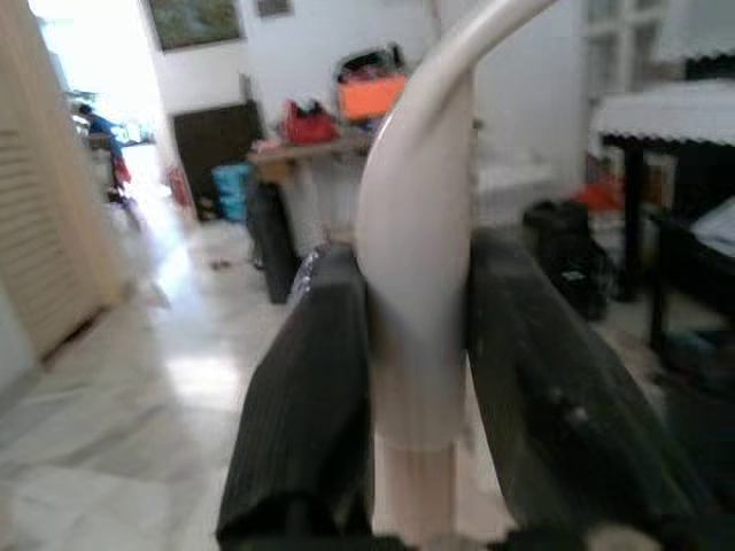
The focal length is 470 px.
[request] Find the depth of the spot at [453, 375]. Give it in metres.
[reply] About 0.090 metres
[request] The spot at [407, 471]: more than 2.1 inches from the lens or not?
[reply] Yes
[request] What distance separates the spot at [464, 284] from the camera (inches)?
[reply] About 3.3 inches
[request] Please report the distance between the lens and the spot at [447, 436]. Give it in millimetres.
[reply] About 103 millimetres
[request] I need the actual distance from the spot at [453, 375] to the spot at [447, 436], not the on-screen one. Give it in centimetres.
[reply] About 2.2 centimetres
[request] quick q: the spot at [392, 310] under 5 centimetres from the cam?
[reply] No
